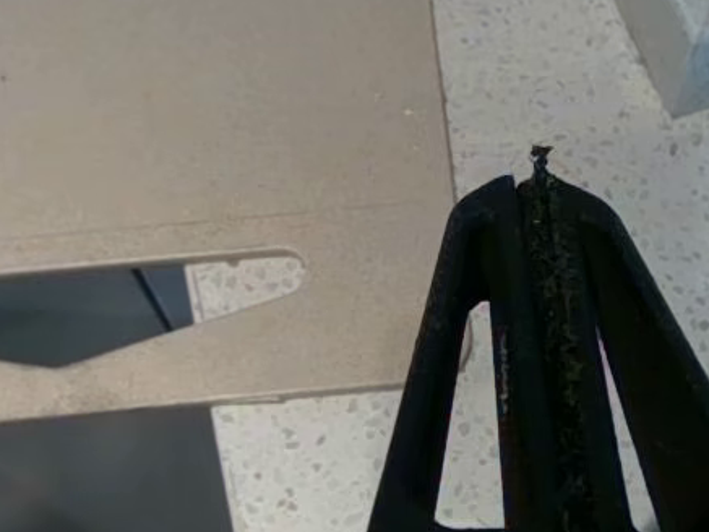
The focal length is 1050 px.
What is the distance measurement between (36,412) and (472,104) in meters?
0.168

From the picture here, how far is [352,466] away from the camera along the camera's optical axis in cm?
30.2

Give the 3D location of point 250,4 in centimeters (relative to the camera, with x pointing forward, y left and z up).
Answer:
(37.4, 3.6, 9.3)

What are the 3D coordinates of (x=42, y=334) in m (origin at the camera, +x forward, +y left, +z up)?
(0.335, 0.096, -0.021)

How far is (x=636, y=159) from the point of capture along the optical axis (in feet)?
1.103

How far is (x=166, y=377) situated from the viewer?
315mm

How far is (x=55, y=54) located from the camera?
0.370 m

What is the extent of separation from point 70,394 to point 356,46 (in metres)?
0.149

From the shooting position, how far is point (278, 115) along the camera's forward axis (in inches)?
13.87

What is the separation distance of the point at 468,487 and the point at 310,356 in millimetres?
61

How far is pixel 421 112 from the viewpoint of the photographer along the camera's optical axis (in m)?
0.348

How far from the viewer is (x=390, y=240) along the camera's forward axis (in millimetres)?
328

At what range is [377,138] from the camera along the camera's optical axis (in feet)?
1.132

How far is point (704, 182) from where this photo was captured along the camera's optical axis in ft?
1.084

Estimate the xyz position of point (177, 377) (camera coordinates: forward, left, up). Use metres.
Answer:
(0.315, 0.051, -0.033)
